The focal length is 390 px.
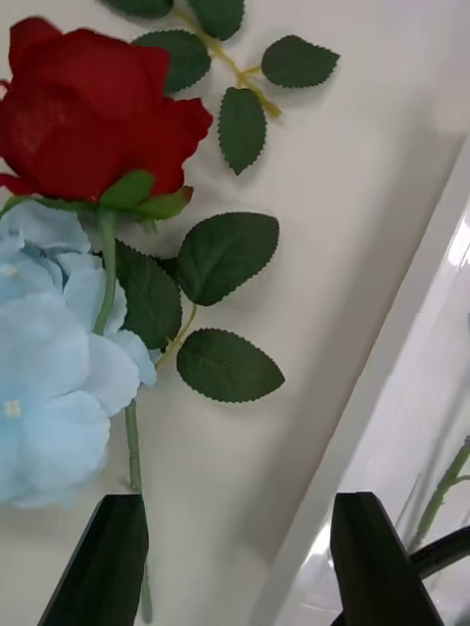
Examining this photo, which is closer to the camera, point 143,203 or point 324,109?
point 143,203

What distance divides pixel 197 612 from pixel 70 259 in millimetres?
233

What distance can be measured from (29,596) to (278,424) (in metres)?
0.178

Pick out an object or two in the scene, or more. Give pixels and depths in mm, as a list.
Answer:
- red flower (94, 112): 132 mm

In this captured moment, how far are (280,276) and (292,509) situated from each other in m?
0.148

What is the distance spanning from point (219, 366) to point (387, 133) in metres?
0.169

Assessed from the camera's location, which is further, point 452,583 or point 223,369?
point 452,583

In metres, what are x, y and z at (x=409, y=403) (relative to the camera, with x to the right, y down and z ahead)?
(0.111, 0.055, 0.237)

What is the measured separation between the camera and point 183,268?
7.46 inches

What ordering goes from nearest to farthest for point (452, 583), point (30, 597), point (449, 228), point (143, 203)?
point (143, 203) < point (449, 228) < point (30, 597) < point (452, 583)

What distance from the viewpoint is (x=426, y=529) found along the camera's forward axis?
0.815ft

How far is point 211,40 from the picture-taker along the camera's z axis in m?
0.201

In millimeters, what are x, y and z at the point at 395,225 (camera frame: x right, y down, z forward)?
(100, -54, 232)

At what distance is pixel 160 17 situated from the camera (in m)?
0.195

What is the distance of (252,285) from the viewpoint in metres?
0.223

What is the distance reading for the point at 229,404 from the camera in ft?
0.752

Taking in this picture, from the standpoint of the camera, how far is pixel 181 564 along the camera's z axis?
0.237 metres

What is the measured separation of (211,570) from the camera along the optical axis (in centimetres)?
24.1
